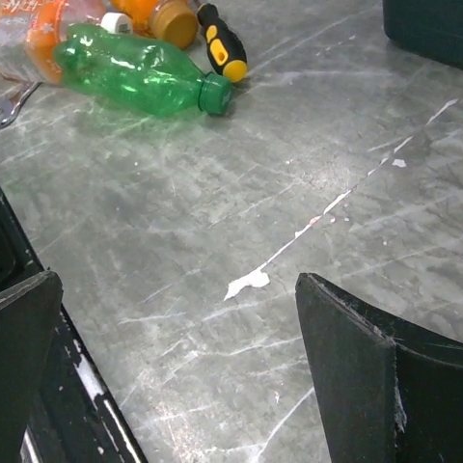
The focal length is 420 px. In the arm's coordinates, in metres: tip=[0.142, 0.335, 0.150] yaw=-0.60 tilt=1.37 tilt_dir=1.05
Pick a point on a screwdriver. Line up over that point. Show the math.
Screwdriver: pixel (225, 47)
Where the gripper would land: (264, 355)
Gap right in the picture ≈ -0.006 m
Gap up in the picture ≈ 0.244 m
Picture right, in the arm's axes = (cos(yaw), sin(yaw)) = (cos(-0.60), sin(-0.60)) = (0.825, -0.565)
Picture up, in the arm's axes = (-sin(yaw), cos(yaw)) = (0.565, 0.825)
Move = gap right * picture right + gap up * picture up = -0.006 * (0.825, -0.565) + 0.244 * (0.565, 0.825) = (0.133, 0.205) m
Target = tip + move = (0.142, 0.335) + (0.133, 0.205) = (0.275, 0.540) m
Length of the move = sqrt(0.133^2 + 0.205^2) = 0.244 m
Lined up before the move (within 0.02 m)? 0.244 >= 0.02, so no
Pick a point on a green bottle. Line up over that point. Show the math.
Green bottle: pixel (134, 69)
Where the gripper would land: (264, 355)
Gap right in the picture ≈ -0.076 m
Gap up in the picture ≈ 0.222 m
Picture right, in the arm's axes = (cos(yaw), sin(yaw)) = (cos(-0.60), sin(-0.60)) = (0.825, -0.565)
Picture up, in the arm's axes = (-sin(yaw), cos(yaw)) = (0.565, 0.825)
Move = gap right * picture right + gap up * picture up = -0.076 * (0.825, -0.565) + 0.222 * (0.565, 0.825) = (0.063, 0.226) m
Target = tip + move = (0.142, 0.335) + (0.063, 0.226) = (0.205, 0.561) m
Length of the move = sqrt(0.063^2 + 0.226^2) = 0.235 m
Lined up before the move (within 0.02 m)? 0.235 >= 0.02, so no
